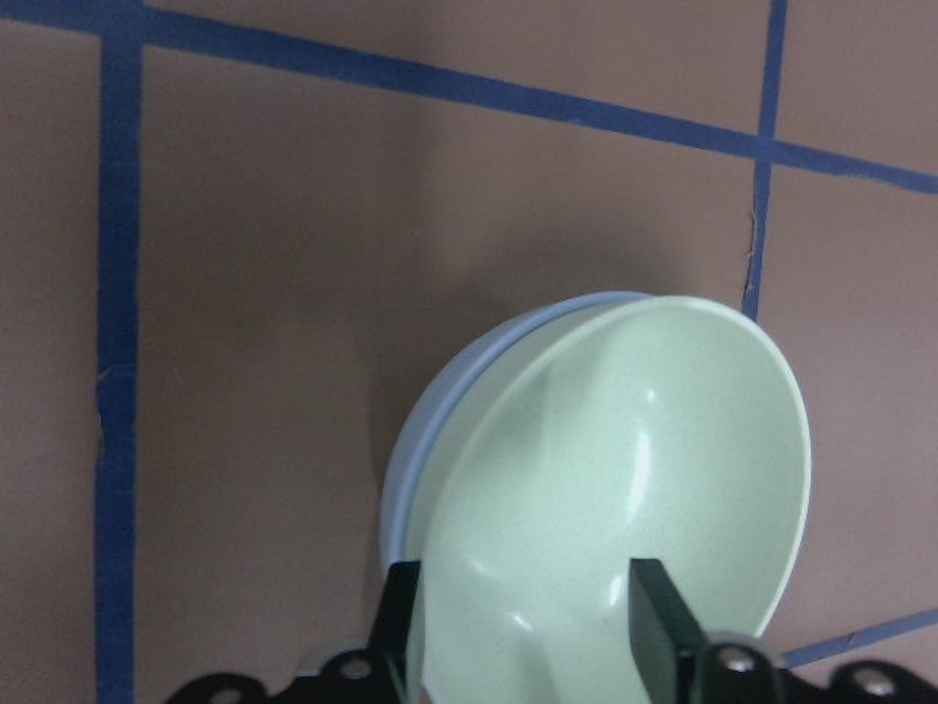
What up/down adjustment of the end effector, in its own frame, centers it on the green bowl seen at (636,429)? Move the gripper 2.1cm up.
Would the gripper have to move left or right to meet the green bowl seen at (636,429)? For the green bowl seen at (636,429), it's right.
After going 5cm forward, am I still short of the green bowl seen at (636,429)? Yes
